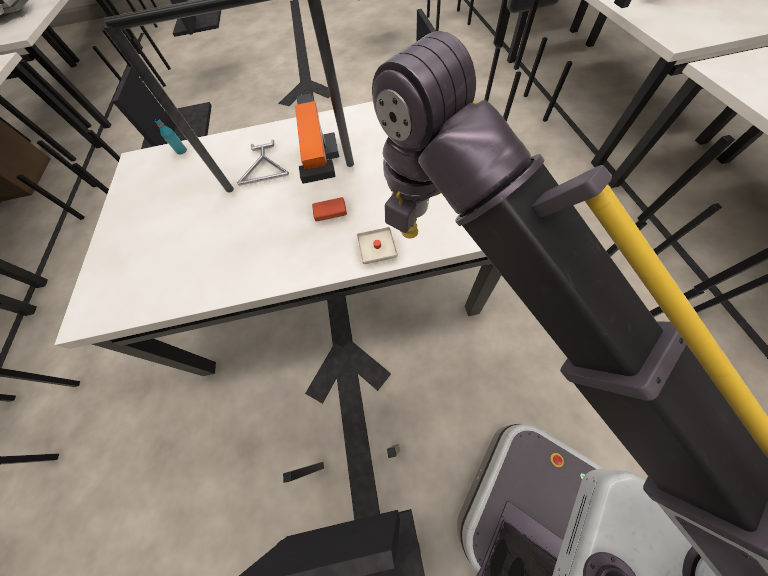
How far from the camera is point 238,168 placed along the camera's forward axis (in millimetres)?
1315

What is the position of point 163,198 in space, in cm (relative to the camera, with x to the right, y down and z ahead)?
(-97.8, -39.7, 126.3)

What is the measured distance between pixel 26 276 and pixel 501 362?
10.316 feet

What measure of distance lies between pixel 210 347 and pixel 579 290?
1956 mm

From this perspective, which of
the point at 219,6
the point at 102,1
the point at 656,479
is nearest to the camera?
the point at 656,479

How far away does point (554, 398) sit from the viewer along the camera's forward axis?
144.4 cm

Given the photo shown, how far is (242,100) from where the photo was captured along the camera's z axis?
2960mm

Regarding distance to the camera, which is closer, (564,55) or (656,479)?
(656,479)

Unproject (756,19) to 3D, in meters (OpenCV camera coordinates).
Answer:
(2.027, -1.461, 1.548)

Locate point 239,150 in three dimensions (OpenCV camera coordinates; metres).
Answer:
(-0.698, -0.665, 1.375)

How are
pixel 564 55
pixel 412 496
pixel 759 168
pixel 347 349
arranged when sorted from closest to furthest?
pixel 412 496
pixel 347 349
pixel 759 168
pixel 564 55

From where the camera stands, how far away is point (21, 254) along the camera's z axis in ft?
7.24

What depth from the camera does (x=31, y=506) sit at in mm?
1414

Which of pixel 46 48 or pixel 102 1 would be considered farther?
pixel 46 48

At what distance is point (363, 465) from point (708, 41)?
2.80m

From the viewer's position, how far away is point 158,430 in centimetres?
152.9

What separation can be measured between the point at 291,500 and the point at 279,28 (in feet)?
16.47

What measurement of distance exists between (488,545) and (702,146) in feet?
10.03

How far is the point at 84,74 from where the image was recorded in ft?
11.57

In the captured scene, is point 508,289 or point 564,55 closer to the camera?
point 508,289

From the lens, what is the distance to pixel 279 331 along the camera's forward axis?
5.694ft

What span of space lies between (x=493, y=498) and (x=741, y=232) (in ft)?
7.46

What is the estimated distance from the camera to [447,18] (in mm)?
3423
